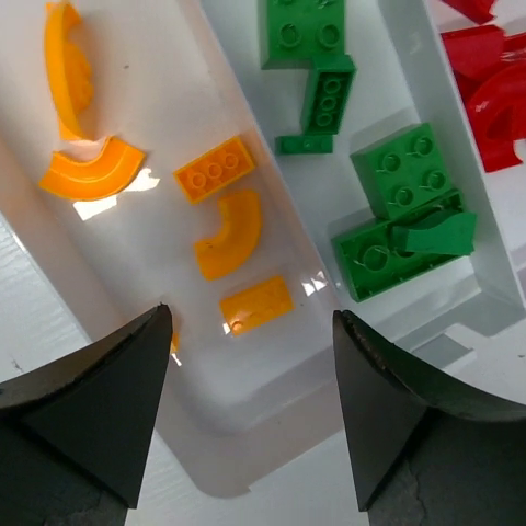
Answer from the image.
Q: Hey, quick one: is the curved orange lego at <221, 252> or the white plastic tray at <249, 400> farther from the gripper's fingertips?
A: The white plastic tray.
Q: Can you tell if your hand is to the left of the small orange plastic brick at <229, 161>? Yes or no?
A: No.
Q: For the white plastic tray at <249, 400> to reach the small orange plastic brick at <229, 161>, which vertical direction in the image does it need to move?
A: Up.
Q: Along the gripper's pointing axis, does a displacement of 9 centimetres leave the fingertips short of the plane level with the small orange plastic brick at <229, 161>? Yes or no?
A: No.
